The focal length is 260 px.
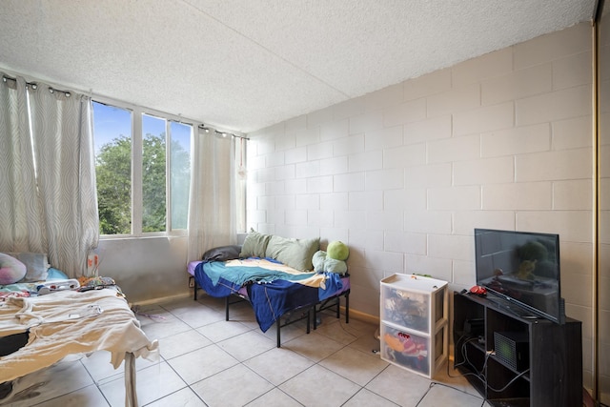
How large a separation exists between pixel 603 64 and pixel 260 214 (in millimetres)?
3750

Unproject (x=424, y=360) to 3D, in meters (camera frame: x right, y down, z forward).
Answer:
(0.90, 1.18, 1.95)

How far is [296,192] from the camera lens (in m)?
3.60

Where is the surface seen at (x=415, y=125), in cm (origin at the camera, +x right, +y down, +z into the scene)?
(107, -76, 252)

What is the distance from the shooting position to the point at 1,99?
7.80 ft

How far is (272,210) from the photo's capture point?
3.95m

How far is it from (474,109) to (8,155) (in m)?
4.19

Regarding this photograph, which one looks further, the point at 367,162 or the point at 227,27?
the point at 367,162

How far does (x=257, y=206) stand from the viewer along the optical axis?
4.20m

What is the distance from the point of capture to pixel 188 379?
1888 mm

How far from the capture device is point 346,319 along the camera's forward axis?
2.86 m

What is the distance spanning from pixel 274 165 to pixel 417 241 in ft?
7.61

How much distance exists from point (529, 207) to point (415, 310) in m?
1.14

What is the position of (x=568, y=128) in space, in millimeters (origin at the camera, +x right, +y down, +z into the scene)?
(1813, -518, 1786)

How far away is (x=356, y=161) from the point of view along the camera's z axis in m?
2.96

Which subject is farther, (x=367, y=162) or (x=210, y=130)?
(x=210, y=130)

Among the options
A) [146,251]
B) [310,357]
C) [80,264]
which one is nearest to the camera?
[310,357]

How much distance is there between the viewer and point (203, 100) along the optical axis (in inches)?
122

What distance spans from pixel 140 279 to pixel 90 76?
7.55 ft

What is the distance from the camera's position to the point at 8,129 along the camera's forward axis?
95.2 inches

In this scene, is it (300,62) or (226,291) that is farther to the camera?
(226,291)

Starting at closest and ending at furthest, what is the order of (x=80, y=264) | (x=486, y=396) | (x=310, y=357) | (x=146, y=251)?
1. (x=486, y=396)
2. (x=310, y=357)
3. (x=80, y=264)
4. (x=146, y=251)

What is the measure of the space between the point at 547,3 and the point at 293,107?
7.77 ft
